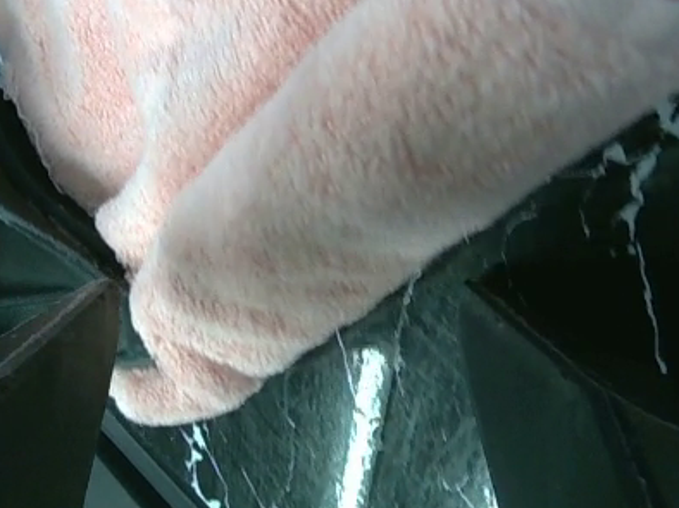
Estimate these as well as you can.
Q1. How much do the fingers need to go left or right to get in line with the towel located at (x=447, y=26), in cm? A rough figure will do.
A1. 2 cm to the right, approximately.

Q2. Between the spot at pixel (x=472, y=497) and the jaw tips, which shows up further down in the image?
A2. The spot at pixel (x=472, y=497) is further down in the image.

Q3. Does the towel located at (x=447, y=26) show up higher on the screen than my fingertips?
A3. Yes.

